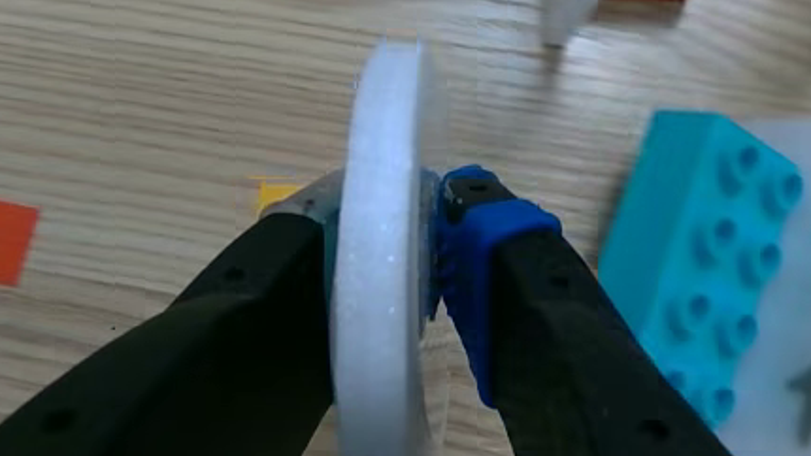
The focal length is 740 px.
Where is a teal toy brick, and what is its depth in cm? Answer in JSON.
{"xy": [689, 262], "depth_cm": 15.3}
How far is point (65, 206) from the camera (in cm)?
18.6
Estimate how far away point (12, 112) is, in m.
0.188
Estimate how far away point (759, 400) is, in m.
0.158
